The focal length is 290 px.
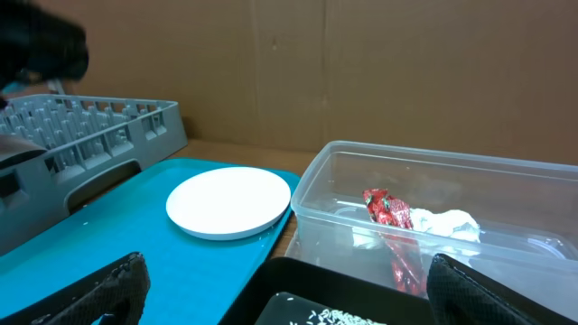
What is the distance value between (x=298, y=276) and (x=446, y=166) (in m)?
0.246

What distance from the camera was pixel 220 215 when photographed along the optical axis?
0.431 metres

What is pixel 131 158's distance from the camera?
55.6 centimetres

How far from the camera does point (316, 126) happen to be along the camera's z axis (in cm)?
62.9

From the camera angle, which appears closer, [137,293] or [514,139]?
[137,293]

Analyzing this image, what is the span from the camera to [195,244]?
38.3 centimetres

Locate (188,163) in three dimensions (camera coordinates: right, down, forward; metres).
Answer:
(-0.197, 0.005, 0.587)

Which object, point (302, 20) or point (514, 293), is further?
point (302, 20)

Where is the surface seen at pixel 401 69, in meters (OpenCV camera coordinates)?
(0.208, -0.165, 0.527)

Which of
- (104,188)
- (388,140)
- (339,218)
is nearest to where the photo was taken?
(339,218)

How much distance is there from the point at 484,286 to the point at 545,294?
231mm

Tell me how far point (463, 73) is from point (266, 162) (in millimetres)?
395

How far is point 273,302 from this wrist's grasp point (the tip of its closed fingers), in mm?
234

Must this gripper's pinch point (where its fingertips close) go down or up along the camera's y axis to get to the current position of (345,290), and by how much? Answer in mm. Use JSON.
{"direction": "down", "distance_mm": 89}

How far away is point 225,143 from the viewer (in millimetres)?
718

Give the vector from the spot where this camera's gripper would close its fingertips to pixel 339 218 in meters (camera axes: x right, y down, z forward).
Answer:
(0.047, 0.016, 0.167)

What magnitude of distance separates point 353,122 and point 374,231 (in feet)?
1.236

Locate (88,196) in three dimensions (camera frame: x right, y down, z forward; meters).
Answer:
(-0.329, 0.059, 0.483)

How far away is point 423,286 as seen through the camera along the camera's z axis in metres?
0.263

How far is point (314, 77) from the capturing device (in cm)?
58.4

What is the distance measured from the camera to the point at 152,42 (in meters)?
0.676

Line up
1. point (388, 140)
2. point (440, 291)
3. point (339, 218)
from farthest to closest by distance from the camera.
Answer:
point (388, 140)
point (339, 218)
point (440, 291)

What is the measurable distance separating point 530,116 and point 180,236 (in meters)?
0.594

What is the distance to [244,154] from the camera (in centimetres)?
65.7

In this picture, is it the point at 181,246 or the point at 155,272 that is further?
the point at 181,246

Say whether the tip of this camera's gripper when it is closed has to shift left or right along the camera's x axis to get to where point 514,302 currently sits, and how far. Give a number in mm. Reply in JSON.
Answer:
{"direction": "right", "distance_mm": 49}

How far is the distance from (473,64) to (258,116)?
420 mm
